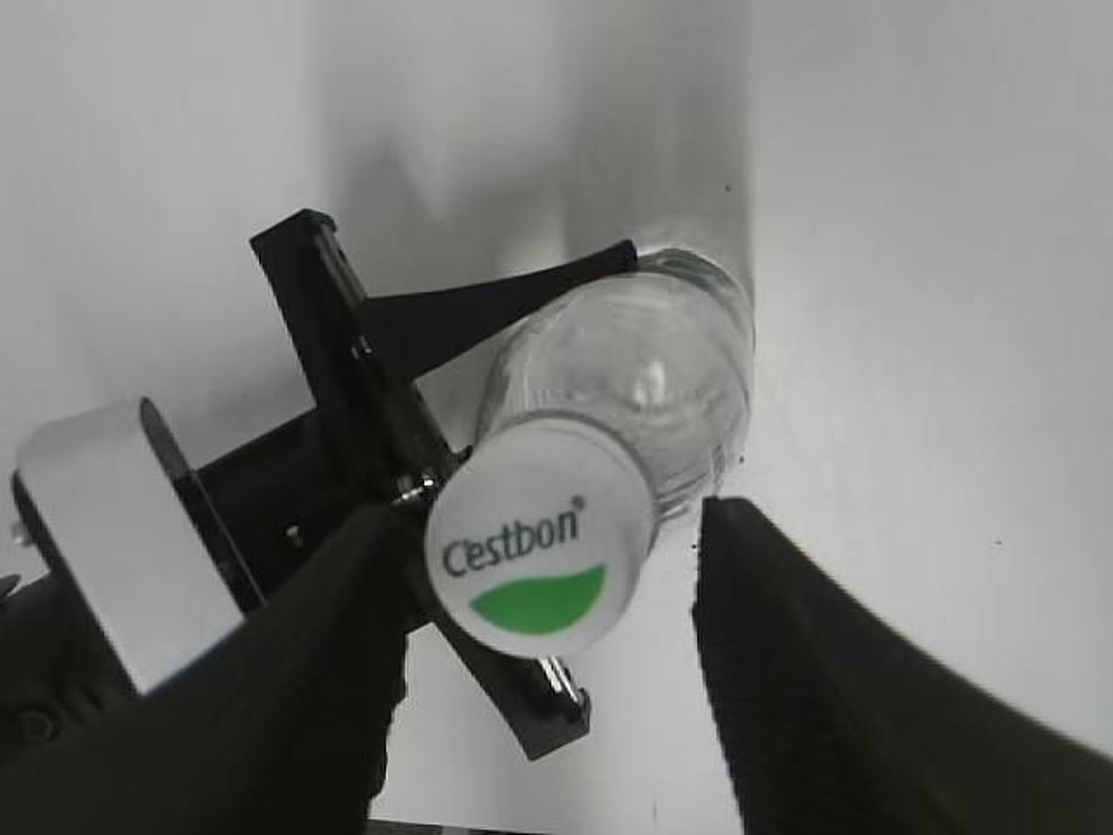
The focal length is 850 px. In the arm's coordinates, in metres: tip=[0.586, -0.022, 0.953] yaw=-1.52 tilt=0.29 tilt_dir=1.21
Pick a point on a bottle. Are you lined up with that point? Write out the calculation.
Bottle: at (616, 400)
Going straight down, the gripper lands at: (561, 547)
Gap right in the picture ≈ 0.001 m
Gap up in the picture ≈ 0.010 m
Picture right, in the arm's axes = (cos(yaw), sin(yaw)) = (cos(-1.52), sin(-1.52)) = (0.051, -0.999)
Picture up, in the arm's axes = (-sin(yaw), cos(yaw)) = (0.999, 0.051)
Move = gap right · picture right + gap up · picture up = 0.001 · (0.051, -0.999) + 0.010 · (0.999, 0.051) = (0.010, 0.000) m
Goal = tip + move = (0.586, -0.022) + (0.010, 0.000) = (0.596, -0.022) m
Distance to move = √(0.010² + 0.000²) = 0.010 m
Lined up (within 0.02 m)? 0.010 < 0.02, so yes
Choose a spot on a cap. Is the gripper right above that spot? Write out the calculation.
Cap: at (543, 526)
Going straight down, the gripper lands at: (561, 547)
Gap right in the picture ≈ -0.003 m
Gap up in the picture ≈ 0.003 m
Picture right, in the arm's axes = (cos(yaw), sin(yaw)) = (cos(-1.52), sin(-1.52)) = (0.051, -0.999)
Picture up, in the arm's axes = (-sin(yaw), cos(yaw)) = (0.999, 0.051)
Move = gap right · picture right + gap up · picture up = -0.003 · (0.051, -0.999) + 0.003 · (0.999, 0.051) = (0.003, 0.003) m
Goal = tip + move = (0.586, -0.022) + (0.003, 0.003) = (0.589, -0.019) m
Distance to move = √(0.003² + 0.003²) = 0.004 m
Lined up (within 0.02 m)? 0.004 < 0.02, so yes
